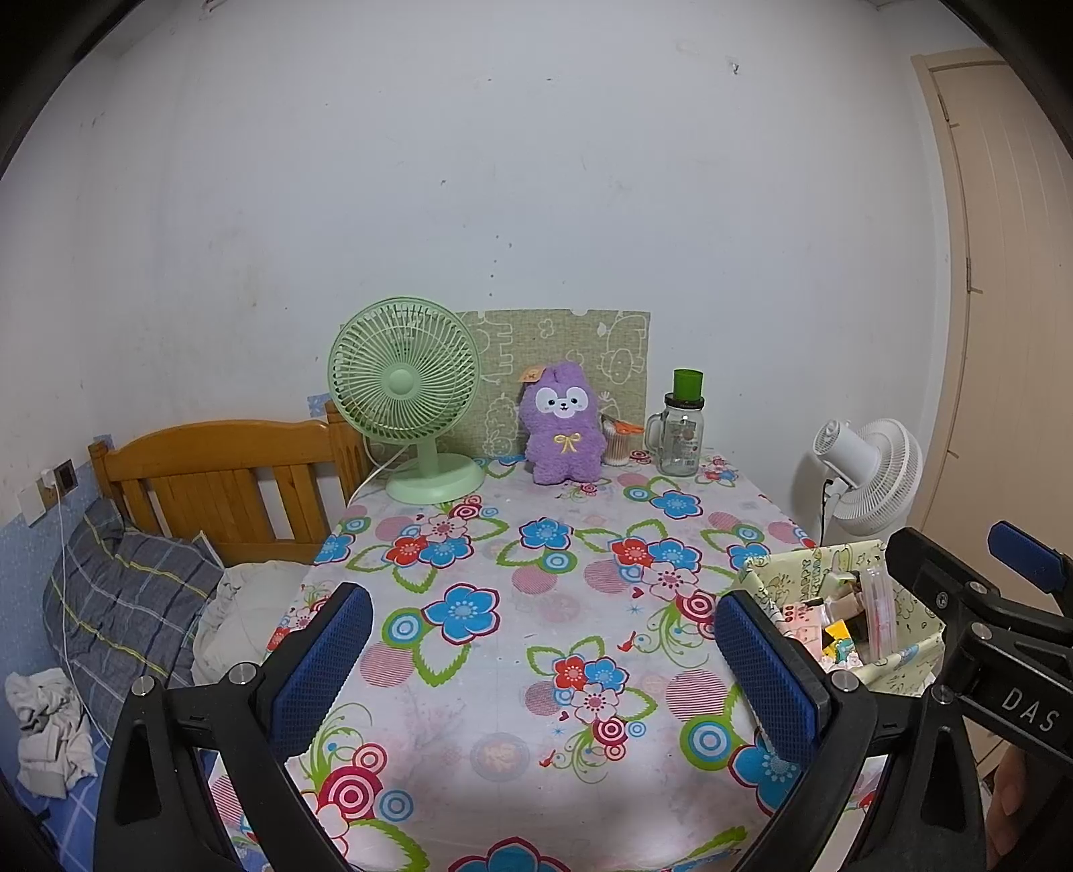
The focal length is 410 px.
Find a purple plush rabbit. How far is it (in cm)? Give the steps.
Pixel: (563, 425)
Opposite edges: (551, 364), (570, 482)
Size in pixels = √((570 − 551)² + (482 − 364)²) = 120 px
Actual size ≈ 22.2 cm
Distance from the camera = focal length × actual size / size in pixels = 410 × 22.2 / 120 = 75.8 cm
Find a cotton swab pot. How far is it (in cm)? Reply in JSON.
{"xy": [617, 443], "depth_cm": 75.5}
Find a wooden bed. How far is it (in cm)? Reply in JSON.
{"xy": [221, 483], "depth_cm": 74.6}
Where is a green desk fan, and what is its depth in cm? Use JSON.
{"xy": [409, 402], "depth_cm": 54.0}
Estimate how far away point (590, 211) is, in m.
0.65
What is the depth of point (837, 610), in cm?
29.9
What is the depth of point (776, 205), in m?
0.65
